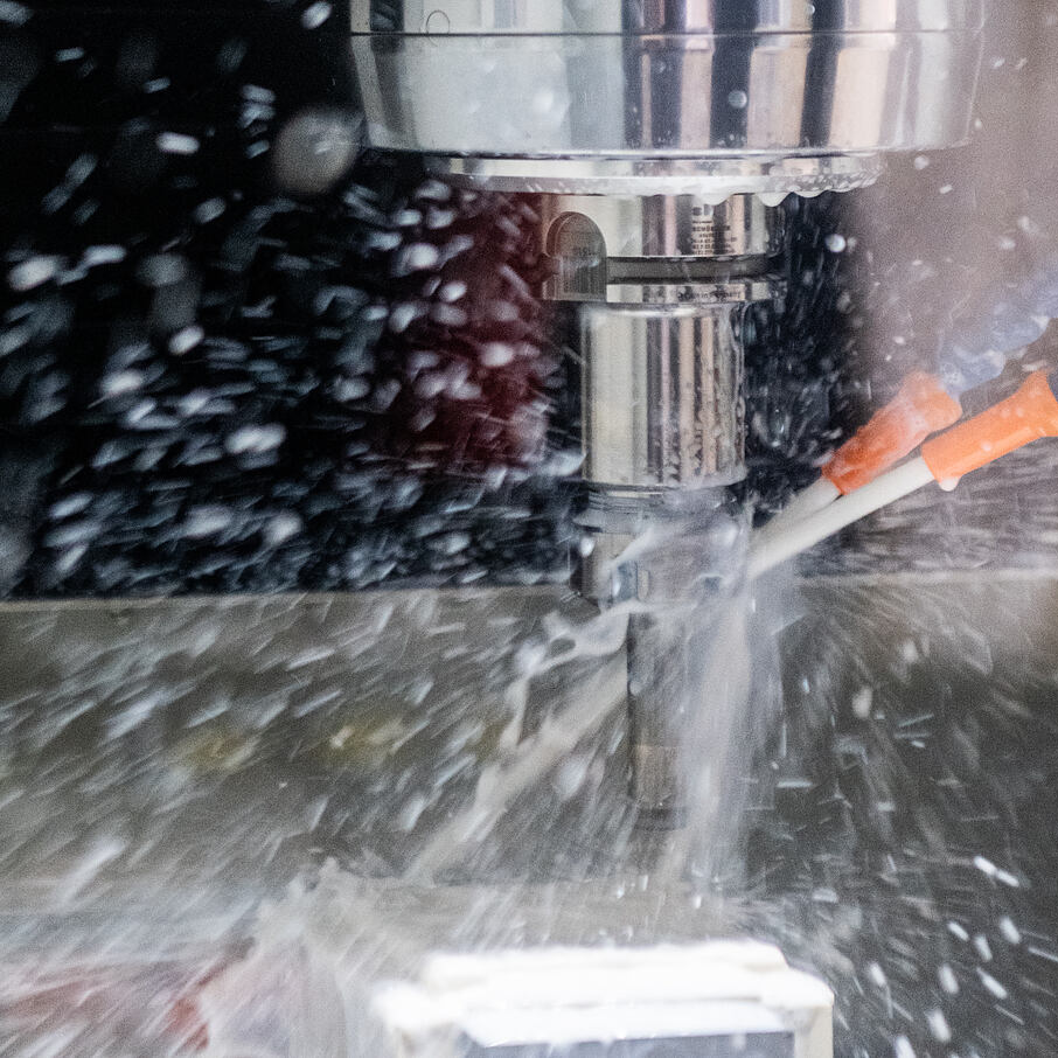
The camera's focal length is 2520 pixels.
What would a ruler say the orange nozzle tip located at (999, 431) is, lengthwise (inches)?
Around 1.4 inches long.
